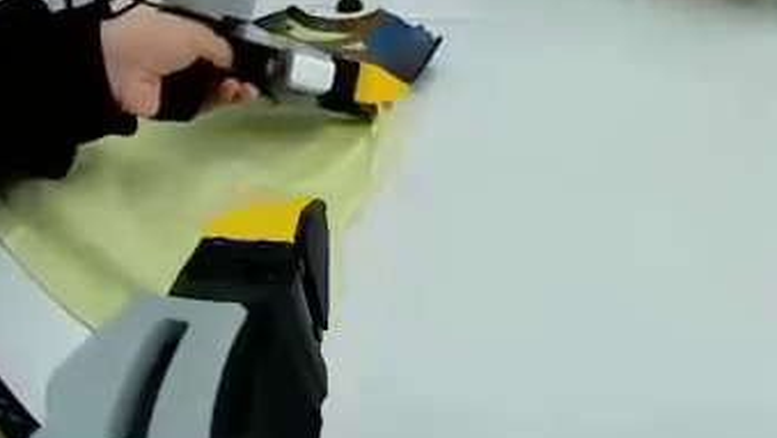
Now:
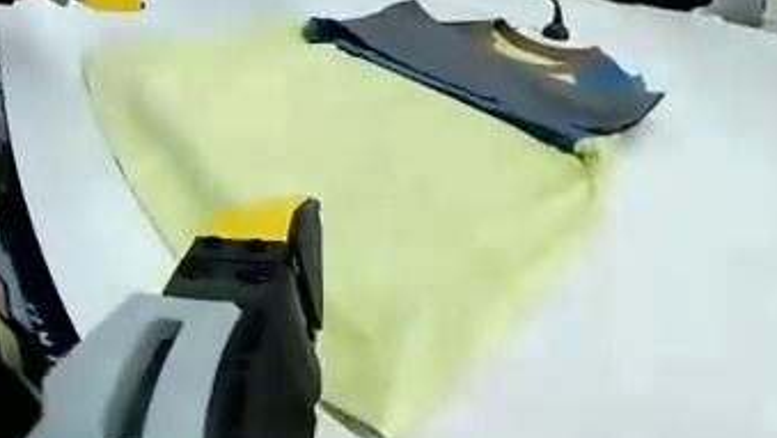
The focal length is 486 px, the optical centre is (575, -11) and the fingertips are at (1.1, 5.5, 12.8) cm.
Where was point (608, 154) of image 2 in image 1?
[400, 106]
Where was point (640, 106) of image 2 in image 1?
[423, 54]
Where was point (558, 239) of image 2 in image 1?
[354, 196]
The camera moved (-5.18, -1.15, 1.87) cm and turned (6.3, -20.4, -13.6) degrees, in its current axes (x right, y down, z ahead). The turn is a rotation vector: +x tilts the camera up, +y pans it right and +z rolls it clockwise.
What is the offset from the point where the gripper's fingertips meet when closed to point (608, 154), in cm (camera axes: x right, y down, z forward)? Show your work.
In image 1: (400, 106)
Lens distortion: too large to triangulate
Estimated depth ≈ 31.3 cm
Right of the camera ≈ 2.2 cm
Down from the camera ≈ 11.2 cm
Offset = (right, down, depth) - fingertips = (2.2, 11.2, 31.3) - (1.1, 5.5, 12.8) = (1.1, 5.7, 18.5) cm
Between the fingers? no
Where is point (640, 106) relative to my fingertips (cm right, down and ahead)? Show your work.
In image 1: (423, 54)
Lens distortion: too large to triangulate
Estimated depth ≈ 38.6 cm
Right of the camera ≈ 5.3 cm
Down from the camera ≈ 9.6 cm
Offset = (right, down, depth) - fingertips = (5.3, 9.6, 38.6) - (1.1, 5.5, 12.8) = (4.2, 4.1, 25.8) cm
Between the fingers? no
